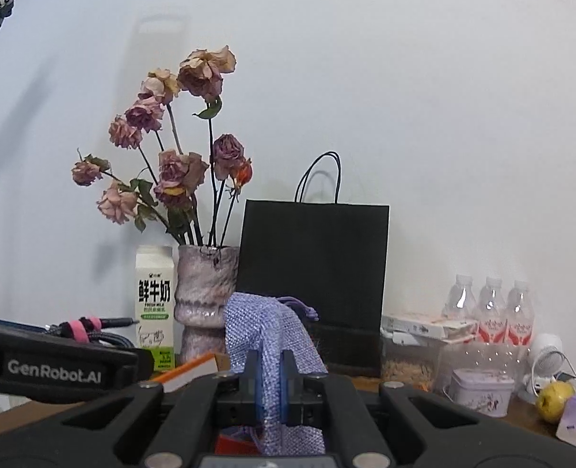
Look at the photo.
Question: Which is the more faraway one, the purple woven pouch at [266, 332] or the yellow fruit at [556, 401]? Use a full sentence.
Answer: Between the yellow fruit at [556, 401] and the purple woven pouch at [266, 332], the one that lies farther from the camera is the yellow fruit.

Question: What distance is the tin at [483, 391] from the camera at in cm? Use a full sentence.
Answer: In camera coordinates, the tin at [483, 391] has a depth of 46.2 centimeters.

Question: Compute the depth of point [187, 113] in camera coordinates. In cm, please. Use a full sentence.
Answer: From the viewpoint of this photo, point [187, 113] is 78.5 centimeters away.

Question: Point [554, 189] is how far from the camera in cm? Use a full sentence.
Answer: Looking through the camera, point [554, 189] is about 57.3 centimeters away.

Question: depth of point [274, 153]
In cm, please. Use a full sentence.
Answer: Point [274, 153] lies at roughly 72.4 centimeters from the camera.

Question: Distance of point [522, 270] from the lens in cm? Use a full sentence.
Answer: The scene depth at point [522, 270] is 58.2 centimeters.

